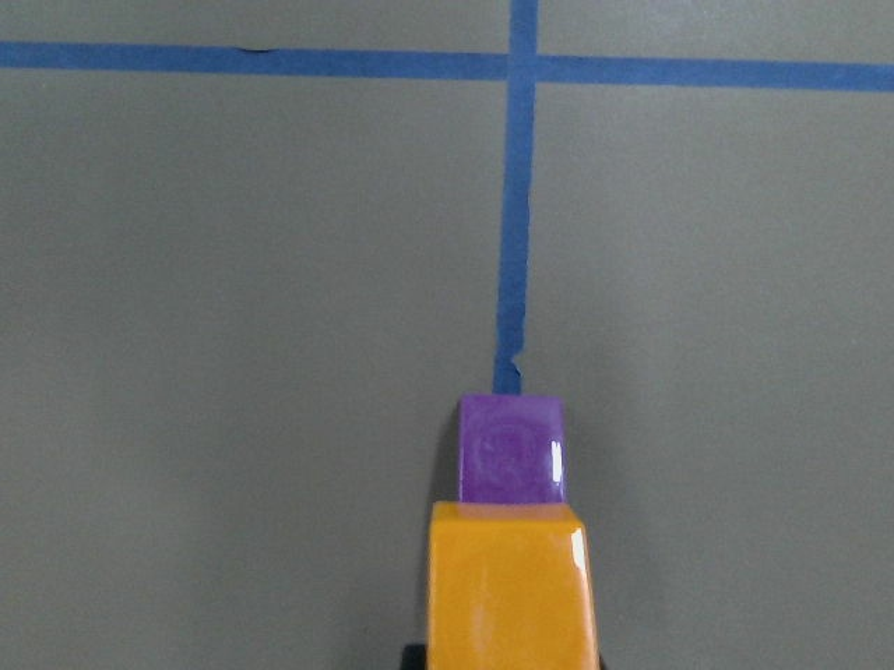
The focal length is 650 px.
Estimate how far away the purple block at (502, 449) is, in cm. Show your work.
True span ≈ 3.1 cm
Edge pixels: (458, 449), (565, 449)
Apparent span = 565 − 458 = 107 px
Distance = focal length × true span / apparent span = 650 × 3.1 / 107 = 18.8 cm
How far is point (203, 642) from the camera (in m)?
0.22
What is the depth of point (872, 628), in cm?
20.9
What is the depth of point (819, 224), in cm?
22.2
